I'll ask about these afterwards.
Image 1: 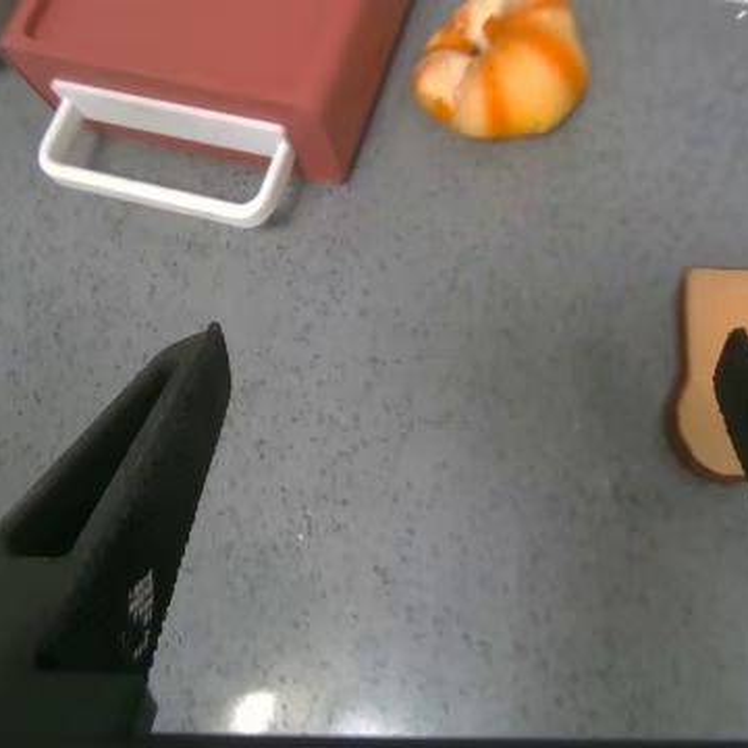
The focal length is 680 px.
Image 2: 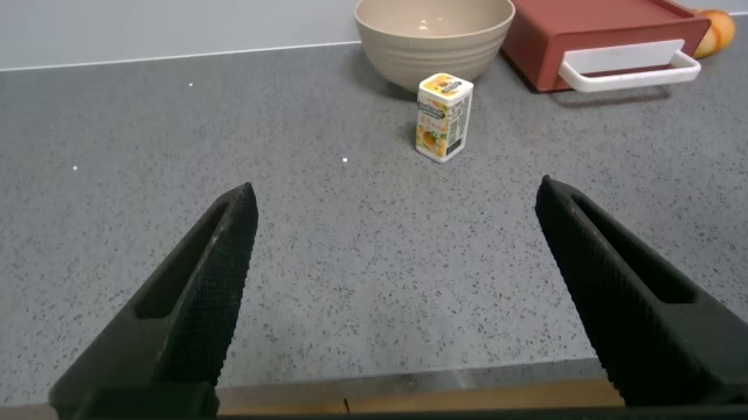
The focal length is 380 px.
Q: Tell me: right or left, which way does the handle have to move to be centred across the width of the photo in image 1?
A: right
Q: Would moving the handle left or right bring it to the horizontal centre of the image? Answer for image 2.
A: left
